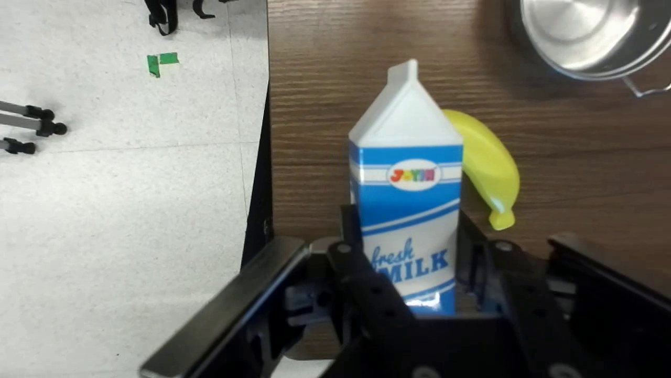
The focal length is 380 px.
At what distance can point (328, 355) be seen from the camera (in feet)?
0.93

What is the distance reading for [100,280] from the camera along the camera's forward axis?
3.310 feet

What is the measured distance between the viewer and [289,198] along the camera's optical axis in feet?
0.87

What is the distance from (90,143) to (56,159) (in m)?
0.09

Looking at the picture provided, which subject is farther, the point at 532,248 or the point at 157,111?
the point at 157,111

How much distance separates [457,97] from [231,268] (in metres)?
0.90

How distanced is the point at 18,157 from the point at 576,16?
116.2 centimetres

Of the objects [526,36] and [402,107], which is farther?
[526,36]

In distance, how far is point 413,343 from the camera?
0.08 meters

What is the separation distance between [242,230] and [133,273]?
0.30 metres

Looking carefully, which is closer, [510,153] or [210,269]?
[510,153]

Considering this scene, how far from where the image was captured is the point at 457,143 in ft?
0.47

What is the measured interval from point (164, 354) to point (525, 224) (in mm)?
259

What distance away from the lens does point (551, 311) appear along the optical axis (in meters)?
0.09

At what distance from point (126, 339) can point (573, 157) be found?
3.762 ft

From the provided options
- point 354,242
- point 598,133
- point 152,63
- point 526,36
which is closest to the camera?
point 354,242

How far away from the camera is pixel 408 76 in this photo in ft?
0.47

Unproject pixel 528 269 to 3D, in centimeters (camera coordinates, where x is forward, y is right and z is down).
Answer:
(11.1, 5.6, 2.3)

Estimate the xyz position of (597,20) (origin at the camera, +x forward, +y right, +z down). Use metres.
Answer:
(0.246, 0.168, -0.108)

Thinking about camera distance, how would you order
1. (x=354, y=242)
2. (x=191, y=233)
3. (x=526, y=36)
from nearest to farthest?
(x=354, y=242) < (x=526, y=36) < (x=191, y=233)

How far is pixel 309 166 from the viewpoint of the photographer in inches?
10.33

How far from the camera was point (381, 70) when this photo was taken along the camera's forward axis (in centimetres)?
25.2

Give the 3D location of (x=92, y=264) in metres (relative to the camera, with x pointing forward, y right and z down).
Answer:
(1.000, -0.633, 0.194)
